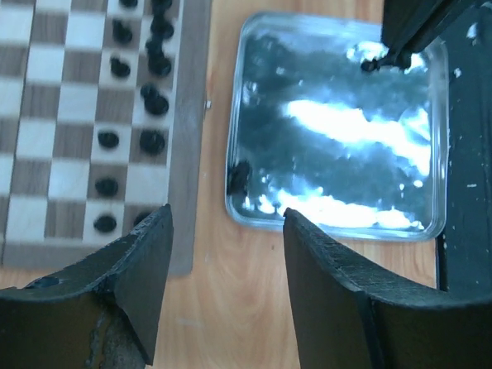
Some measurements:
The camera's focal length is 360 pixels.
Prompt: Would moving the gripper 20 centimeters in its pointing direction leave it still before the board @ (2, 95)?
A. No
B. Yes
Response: A.

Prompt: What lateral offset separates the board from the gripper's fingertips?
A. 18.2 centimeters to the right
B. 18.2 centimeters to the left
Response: B.

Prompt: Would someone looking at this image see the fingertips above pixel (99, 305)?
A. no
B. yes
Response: B.

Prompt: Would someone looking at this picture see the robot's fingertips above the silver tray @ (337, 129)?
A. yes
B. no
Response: B.

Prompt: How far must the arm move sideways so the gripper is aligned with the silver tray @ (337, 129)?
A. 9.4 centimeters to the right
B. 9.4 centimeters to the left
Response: A.

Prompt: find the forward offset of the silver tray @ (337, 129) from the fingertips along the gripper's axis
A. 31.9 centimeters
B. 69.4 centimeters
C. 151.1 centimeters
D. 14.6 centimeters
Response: D.

